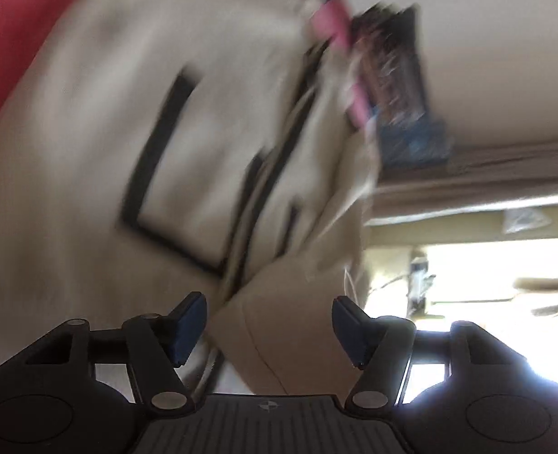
Q1. how far away is the point at (306, 52) from the camera in this shot
(1) 24 inches
(2) 6 inches
(3) 15 inches
(4) 9 inches
A1. (3)

Q2. What's the difference between how far the point at (348, 241) is and how far the point at (56, 319) is from the camera?
(1) 3 inches
(2) 12 inches
(3) 2 inches
(4) 6 inches
A2. (2)

Q3. Estimate depth: the point at (491, 256).
(1) 153 inches
(2) 328 inches
(3) 71 inches
A3. (3)

Q4. What is the direct line distance between the point at (348, 241) and the point at (337, 25)?
(1) 18 inches
(2) 12 inches
A4. (1)

Q5. I want to know how far the point at (484, 172) is from the camera.
(1) 59 inches
(2) 30 inches
A5. (1)

Q6. Let me know the depth of the point at (337, 25).
(1) 23 inches
(2) 2 inches
(3) 5 inches
(4) 11 inches
A6. (1)

